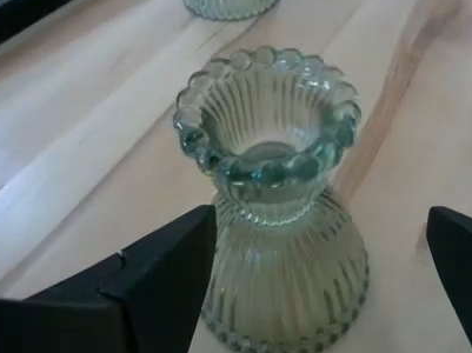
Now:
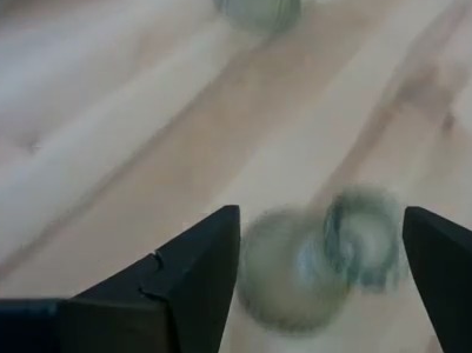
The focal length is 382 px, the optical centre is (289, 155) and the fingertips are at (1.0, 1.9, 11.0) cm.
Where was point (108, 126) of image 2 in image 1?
[83, 144]
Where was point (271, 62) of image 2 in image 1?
[259, 42]
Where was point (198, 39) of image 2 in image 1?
[174, 43]
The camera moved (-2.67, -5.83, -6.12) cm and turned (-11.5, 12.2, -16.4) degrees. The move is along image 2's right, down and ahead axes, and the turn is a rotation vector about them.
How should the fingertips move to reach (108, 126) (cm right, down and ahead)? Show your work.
Match in image 1: (83, 144)
Lens distortion: small
Corrected for the turn = (83, 144) rotated by (11.5, -12.2, 16.4) degrees = (-23, -26)
Disparity in y = -26 - 126 = -152 px
Pixels from centre = -26 - 155 = -181 px
Depth = (focal length × move down - pixels from centre × move ahead) / disparity = (382 × (-5.83) - (-181) × (-6.12)) / (-152) = (-2227.06 - 1107.72) / (-152) = -3334.78 / (-152) = 21.9 cm
Right of the camera = (x - centre x) × depth / focal length = (108 - 289) × 21.9 / 382 = -10.4 cm
Down from the camera = (y - centre y) × depth / focal length = (126 - 155) × 21.9 / 382 = -1.7 cm
Offset = (right, down, depth) - fingertips = (-10.4, -1.7, 21.9) - (1.0, 1.9, 11.0) = (-11.4, -3.6, 10.9) cm
If I closed now, would that point be between the fingertips? no
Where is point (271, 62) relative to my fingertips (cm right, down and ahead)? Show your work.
Match in image 1: (259, 42)
Lens distortion: small
Corrected for the turn = (259, 42) rotated by (11.5, -12.2, 16.4) degrees = (219, -70)
Disparity in y = -70 - 62 = -132 px
Pixels from centre = -70 - 155 = -225 px
Depth = (focal length × move down - pixels from centre × move ahead) / disparity = (382 × (-5.83) - (-225) × (-6.12)) / (-132) = (-2227.06 - 1377) / (-132) = -3604.06 / (-132) = 27.3 cm
Right of the camera = (x - centre x) × depth / focal length = (271 - 289) × 27.3 / 382 = -1.3 cm
Down from the camera = (y - centre y) × depth / focal length = (62 - 155) × 27.3 / 382 = -6.6 cm
Offset = (right, down, depth) - fingertips = (-1.3, -6.6, 27.3) - (1.0, 1.9, 11.0) = (-2.3, -8.5, 16.3) cm
If I closed now, would that point be between the fingertips? no
